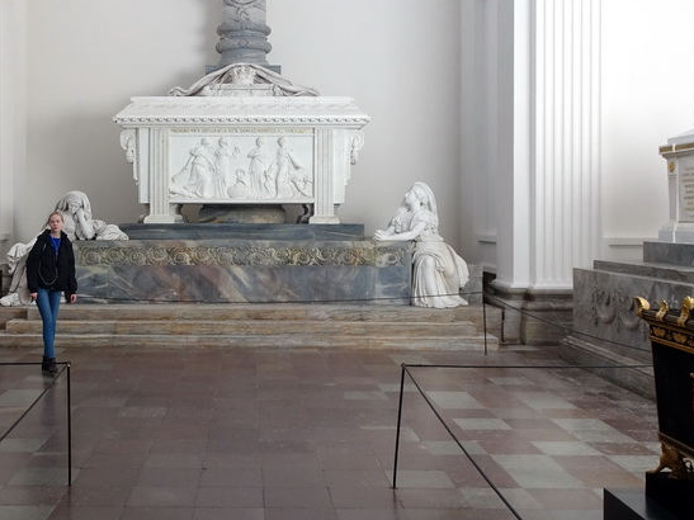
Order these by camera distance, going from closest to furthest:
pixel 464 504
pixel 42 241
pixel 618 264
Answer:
pixel 464 504, pixel 42 241, pixel 618 264

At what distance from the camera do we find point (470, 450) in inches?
211

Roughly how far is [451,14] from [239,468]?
31.7 feet

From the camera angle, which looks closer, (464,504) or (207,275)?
(464,504)

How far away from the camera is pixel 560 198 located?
9.84 m

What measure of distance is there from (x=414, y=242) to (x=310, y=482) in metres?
5.76

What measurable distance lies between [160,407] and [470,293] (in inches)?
191

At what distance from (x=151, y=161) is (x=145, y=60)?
245 cm

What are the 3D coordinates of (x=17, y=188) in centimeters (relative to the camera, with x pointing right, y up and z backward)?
(-487, 105, -1163)

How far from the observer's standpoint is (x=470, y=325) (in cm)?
953

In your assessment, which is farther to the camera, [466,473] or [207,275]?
[207,275]

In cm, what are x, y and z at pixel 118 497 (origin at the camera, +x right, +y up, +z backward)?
(-118, -122, -419)

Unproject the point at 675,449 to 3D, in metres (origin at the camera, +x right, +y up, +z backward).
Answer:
(1.31, -0.76, -3.60)

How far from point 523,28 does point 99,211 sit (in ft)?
21.6

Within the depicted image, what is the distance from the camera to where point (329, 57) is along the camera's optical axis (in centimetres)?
1262

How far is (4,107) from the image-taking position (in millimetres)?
10889

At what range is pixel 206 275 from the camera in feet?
31.6

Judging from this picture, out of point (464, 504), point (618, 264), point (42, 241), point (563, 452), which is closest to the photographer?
point (464, 504)

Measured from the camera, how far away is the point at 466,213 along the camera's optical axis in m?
12.5

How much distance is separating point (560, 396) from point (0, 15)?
28.7 ft

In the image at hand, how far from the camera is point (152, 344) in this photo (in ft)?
28.8

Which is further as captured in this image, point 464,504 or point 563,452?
point 563,452

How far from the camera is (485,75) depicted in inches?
457
